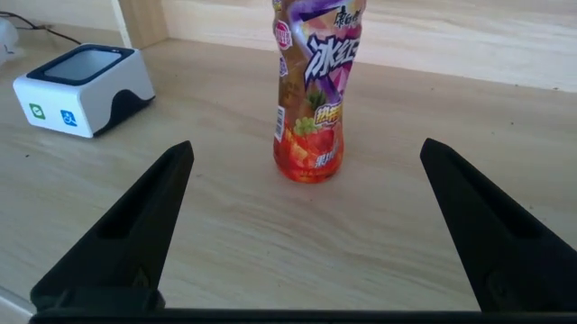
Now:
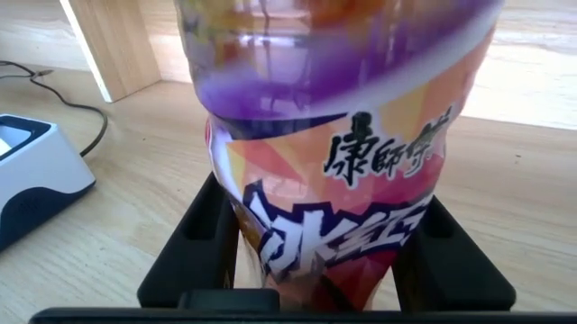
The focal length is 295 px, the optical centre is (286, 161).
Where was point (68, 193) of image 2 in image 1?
[142, 99]
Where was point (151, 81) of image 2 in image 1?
[161, 38]
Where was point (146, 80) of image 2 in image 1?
[158, 37]
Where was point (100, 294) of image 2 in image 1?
hidden
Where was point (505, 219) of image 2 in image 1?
[420, 113]
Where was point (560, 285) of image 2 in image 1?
[441, 137]
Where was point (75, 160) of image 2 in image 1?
[147, 76]
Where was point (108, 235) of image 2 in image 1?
[177, 124]
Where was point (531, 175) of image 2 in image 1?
[437, 95]
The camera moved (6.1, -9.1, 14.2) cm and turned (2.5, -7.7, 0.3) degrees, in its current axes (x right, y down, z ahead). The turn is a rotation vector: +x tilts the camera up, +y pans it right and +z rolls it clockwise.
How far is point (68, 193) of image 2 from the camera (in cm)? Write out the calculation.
Match in image 1: (142, 99)
Lens distortion: small
Without the rotation = (142, 99) rotated by (-2.5, 7.7, -0.3) degrees = (189, 116)
Shift in x = 189 - 68 = 121 px
Pixels from centre = 189 - 286 = -97 px
Depth = (focal length * move right - pixels from centre * move ahead) / shift = (295 * 6.1 - (-97) * 14.2) / 121 = (1799.5 - (-1377.4)) / 121 = 3176.9 / 121 = 26.3 cm
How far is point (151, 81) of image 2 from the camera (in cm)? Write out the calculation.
Match in image 1: (161, 38)
Lens distortion: small
Without the rotation = (161, 38) rotated by (-2.5, 7.7, -0.3) degrees = (207, 59)
Shift in x = 207 - 151 = 56 px
Pixels from centre = 207 - 286 = -79 px
Depth = (focal length * move right - pixels from centre * move ahead) / shift = (295 * 6.1 - (-79) * 14.2) / 56 = (1799.5 - (-1121.8)) / 56 = 2921.3 / 56 = 52.2 cm
